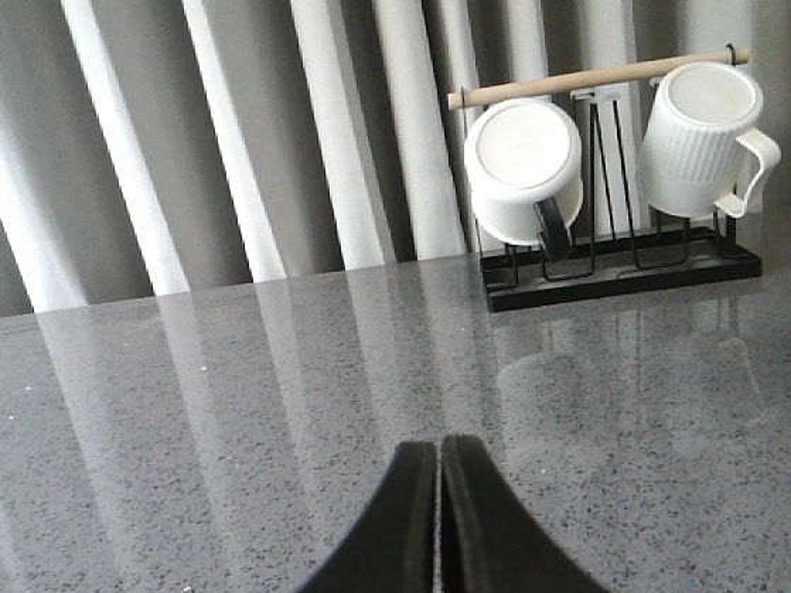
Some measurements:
Operator: Quick check: width of the cup at (709, 105)?
Robot: 0.097 m
Operator: How far away from the viewer does the cup at (709, 105) sit?
Robot: 0.519 m
